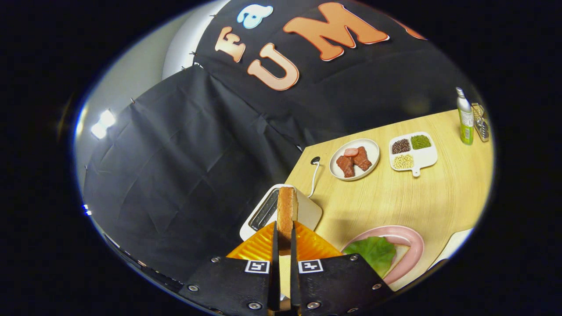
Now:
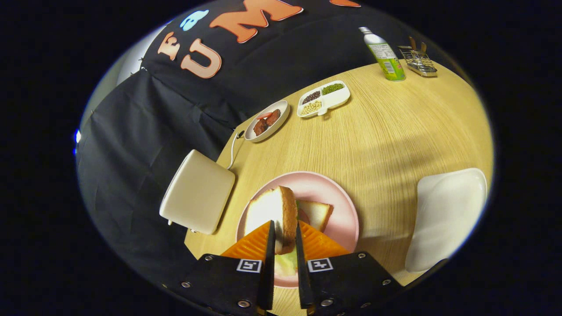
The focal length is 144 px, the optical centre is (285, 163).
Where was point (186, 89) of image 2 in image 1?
[252, 97]
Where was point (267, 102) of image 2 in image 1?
[339, 128]
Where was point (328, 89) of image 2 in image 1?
[417, 142]
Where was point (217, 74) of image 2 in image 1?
[291, 88]
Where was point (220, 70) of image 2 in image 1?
[296, 84]
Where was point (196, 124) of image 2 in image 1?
[261, 135]
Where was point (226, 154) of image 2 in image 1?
[300, 178]
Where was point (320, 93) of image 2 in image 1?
[410, 144]
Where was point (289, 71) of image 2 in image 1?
[370, 102]
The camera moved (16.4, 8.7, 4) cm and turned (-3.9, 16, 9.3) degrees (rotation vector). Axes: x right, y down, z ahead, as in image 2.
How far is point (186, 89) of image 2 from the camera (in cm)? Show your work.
In image 1: (252, 97)
Lens distortion: too large to triangulate
Estimated depth ≈ 77.1 cm
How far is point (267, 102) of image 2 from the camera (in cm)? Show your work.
In image 1: (339, 128)
Lens distortion: too large to triangulate
Estimated depth ≈ 81.3 cm
